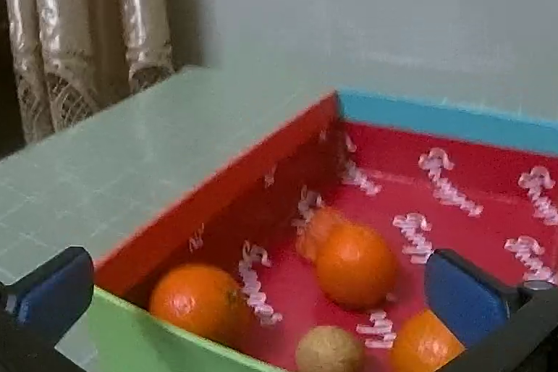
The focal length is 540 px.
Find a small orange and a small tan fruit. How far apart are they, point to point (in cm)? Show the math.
Small orange: pixel (195, 298), depth ≈ 19.6 cm
Small tan fruit: pixel (328, 353), depth ≈ 18.4 cm
Difference in the image plane ≈ 5.2 cm
Depth difference = 19.6 - 18.4 = 1.2 cm
Total distance = sqrt(difference in the image plane^2 + depth difference^2) = sqrt(5.2^2 + 1.2^2) = 5.3 cm
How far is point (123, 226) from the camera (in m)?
0.319
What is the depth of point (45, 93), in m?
0.647
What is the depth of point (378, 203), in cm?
32.8
